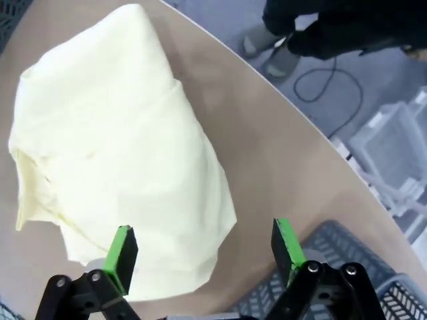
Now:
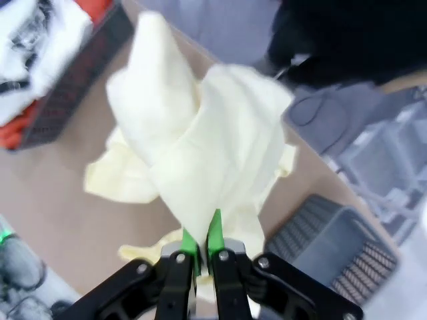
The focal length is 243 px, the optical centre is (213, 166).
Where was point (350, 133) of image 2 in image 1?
[363, 112]
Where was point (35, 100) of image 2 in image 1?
out of view
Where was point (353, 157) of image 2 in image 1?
[367, 142]
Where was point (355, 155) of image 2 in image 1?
[369, 139]
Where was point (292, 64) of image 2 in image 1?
[297, 28]
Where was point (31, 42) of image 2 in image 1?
out of view
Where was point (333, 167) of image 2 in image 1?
[344, 153]
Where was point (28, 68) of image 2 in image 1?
out of view
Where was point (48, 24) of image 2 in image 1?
out of view
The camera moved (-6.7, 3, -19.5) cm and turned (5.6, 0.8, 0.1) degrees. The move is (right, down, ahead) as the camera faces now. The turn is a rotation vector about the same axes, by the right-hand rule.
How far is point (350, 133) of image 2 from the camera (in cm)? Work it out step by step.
In image 1: (363, 112)
Lens distortion: too large to triangulate
Estimated depth ≈ 129.1 cm
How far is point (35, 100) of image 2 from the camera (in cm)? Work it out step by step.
In image 1: out of view, so can't triangulate
Estimated depth ≈ 30.0 cm
